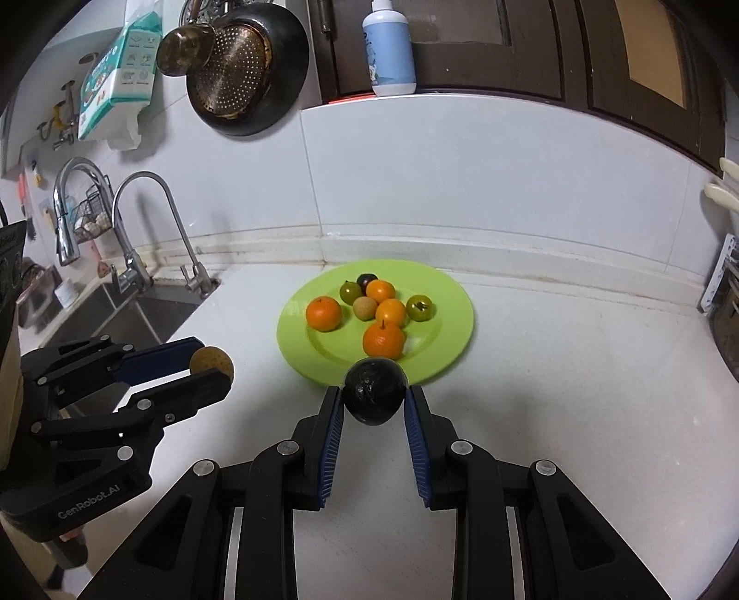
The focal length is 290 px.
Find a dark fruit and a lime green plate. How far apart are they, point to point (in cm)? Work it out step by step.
Dark fruit: pixel (373, 394), depth ≈ 10.9 cm
Lime green plate: pixel (322, 357), depth ≈ 27.6 cm
Gap across the image ≈ 5.1 cm
Depth gap = 27.6 − 10.9 = 16.7 cm
Total distance = √(gap across the image² + depth gap²) = √(5.1² + 16.7²) = 17.5 cm
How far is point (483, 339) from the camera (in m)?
0.29
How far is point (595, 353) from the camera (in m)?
0.25
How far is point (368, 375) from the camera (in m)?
0.11
